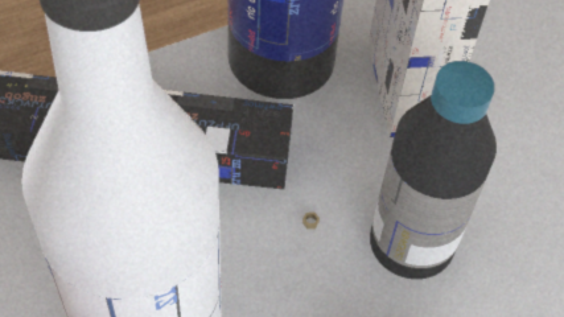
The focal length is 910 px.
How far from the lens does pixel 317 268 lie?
56.0 cm

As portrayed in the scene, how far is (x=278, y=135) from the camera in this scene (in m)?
0.574

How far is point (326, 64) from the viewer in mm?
626

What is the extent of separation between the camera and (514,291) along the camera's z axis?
0.557 metres

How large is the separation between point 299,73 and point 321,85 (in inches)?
1.25

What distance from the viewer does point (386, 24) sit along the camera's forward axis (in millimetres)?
605

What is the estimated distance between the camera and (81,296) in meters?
0.387

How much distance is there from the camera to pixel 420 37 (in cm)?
53.9

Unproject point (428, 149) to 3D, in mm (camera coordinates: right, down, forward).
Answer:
(75, -5, 465)

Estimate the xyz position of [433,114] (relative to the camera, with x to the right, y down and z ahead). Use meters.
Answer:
(0.077, -0.023, 0.458)

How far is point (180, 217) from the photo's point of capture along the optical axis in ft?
1.156
